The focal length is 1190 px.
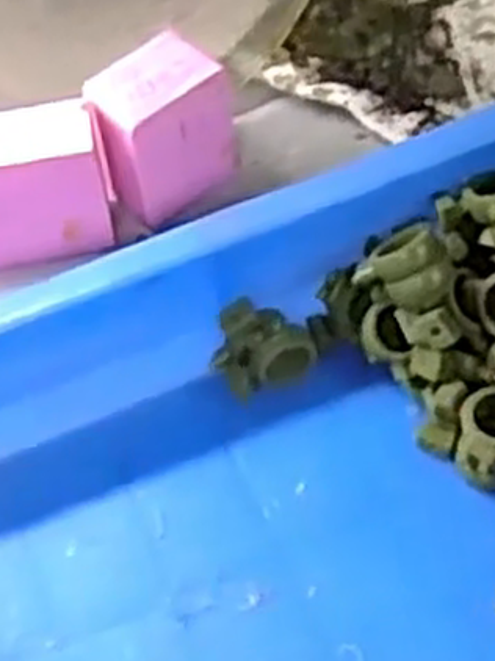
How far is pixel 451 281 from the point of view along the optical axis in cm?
45.6

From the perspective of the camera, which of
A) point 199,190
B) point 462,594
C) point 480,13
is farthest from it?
point 480,13

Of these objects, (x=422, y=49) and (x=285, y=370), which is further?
(x=422, y=49)

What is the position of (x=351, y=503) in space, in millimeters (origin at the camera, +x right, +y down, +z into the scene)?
(39, 66, 459)

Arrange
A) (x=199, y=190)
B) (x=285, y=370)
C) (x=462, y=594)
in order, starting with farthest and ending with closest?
(x=199, y=190) → (x=285, y=370) → (x=462, y=594)

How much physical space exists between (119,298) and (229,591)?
115 millimetres

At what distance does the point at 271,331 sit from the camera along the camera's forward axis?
46.7cm

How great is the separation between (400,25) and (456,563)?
291 millimetres

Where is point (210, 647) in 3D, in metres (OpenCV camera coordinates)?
(-0.013, 0.114, 0.431)

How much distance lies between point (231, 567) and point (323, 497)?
46mm

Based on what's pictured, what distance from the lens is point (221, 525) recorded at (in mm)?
457

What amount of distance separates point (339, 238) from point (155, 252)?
76mm

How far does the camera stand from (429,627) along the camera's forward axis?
16.87 inches

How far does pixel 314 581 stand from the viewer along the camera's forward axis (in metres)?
0.44

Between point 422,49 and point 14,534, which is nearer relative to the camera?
point 14,534

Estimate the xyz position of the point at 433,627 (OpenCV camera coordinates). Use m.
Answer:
(0.065, 0.105, 0.428)

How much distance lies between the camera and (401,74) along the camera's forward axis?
1.918ft

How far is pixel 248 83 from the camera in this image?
1.896 feet

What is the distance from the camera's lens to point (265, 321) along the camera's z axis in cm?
46.6

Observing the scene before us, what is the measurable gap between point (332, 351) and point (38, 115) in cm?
16.2

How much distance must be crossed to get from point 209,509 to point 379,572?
2.70 inches

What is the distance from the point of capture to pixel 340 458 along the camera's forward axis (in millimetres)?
471

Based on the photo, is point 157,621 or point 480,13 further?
point 480,13
